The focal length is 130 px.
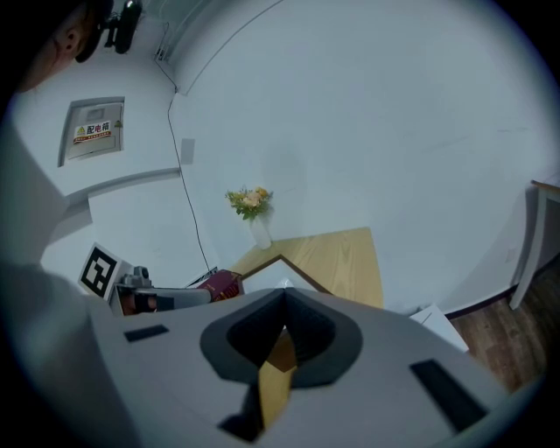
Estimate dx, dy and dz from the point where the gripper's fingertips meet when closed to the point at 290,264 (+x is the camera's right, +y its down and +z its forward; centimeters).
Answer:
(2.7, 4.2, 18.2)

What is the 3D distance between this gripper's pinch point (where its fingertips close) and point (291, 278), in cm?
17.9

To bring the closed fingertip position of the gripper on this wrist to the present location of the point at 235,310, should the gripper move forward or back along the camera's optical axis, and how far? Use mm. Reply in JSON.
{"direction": "back", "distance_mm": 39}

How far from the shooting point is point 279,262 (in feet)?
1.078

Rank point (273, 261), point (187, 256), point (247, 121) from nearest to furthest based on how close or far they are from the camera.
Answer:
point (273, 261) → point (247, 121) → point (187, 256)

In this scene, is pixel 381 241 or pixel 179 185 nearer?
pixel 381 241

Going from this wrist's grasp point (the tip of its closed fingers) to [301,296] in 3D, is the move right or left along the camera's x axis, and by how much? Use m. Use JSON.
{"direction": "right", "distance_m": 0.022}

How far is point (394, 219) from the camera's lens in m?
0.405

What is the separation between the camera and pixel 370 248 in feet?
1.174

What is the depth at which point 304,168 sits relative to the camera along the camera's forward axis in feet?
1.689

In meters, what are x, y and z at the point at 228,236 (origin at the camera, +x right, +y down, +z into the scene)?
(-0.386, 0.103, 0.912)

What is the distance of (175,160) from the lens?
774 mm

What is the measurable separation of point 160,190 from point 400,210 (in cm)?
134.4

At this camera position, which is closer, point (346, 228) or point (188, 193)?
point (346, 228)

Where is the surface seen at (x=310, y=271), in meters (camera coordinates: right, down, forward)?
(0.084, 0.148, 0.378)

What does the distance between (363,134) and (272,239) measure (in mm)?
629

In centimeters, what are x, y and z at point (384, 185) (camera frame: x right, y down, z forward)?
(36.1, -13.2, 38.9)

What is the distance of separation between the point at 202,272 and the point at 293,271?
93.0 centimetres

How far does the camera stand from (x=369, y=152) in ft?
1.240

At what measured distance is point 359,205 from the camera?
457mm

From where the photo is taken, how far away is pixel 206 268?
0.918 m

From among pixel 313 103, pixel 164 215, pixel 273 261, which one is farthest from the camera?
pixel 164 215

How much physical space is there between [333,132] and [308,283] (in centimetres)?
49.8

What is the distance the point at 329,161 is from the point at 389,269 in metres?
0.518

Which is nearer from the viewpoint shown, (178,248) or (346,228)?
(346,228)

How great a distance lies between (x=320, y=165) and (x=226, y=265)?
1.037 m

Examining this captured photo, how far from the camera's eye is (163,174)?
2.431ft
